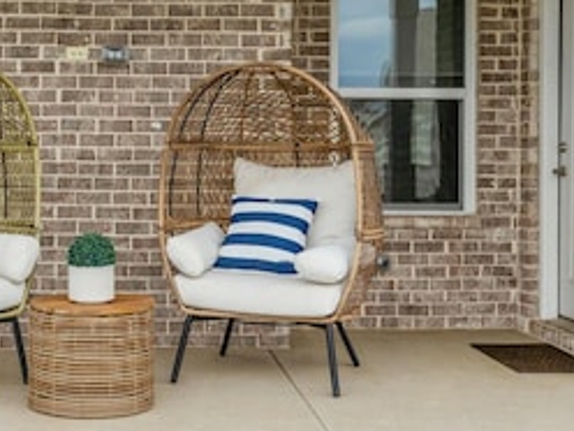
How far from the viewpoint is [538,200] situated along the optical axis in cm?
628

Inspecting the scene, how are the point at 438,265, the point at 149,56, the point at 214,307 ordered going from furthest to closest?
the point at 438,265, the point at 149,56, the point at 214,307

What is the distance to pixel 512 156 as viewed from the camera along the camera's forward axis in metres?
6.46

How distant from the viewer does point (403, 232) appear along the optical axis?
6410 mm

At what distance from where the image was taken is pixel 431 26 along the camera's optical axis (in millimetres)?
6482

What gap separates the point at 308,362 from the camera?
520 cm

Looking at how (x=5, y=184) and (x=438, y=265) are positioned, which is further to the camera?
(x=438, y=265)

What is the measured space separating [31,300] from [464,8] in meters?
3.48

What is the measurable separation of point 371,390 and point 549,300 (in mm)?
1991

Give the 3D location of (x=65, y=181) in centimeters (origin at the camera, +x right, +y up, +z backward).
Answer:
(-118, 18, -540)

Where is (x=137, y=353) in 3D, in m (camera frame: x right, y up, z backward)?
(-0.59, -0.55, -4.08)

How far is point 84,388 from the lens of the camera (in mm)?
3971

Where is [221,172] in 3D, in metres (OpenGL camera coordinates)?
(-0.36, 0.23, -5.59)

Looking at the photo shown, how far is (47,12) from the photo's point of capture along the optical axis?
5334mm

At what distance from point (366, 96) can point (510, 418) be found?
8.68ft

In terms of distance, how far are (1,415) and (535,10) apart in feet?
13.1

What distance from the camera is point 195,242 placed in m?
4.79

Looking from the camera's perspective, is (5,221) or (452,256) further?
(452,256)

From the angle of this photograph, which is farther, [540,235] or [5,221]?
[540,235]

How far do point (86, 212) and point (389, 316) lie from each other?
2.01 meters

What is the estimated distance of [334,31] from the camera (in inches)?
250

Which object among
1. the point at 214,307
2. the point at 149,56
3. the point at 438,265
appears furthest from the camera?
the point at 438,265

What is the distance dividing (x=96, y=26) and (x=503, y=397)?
2.71m
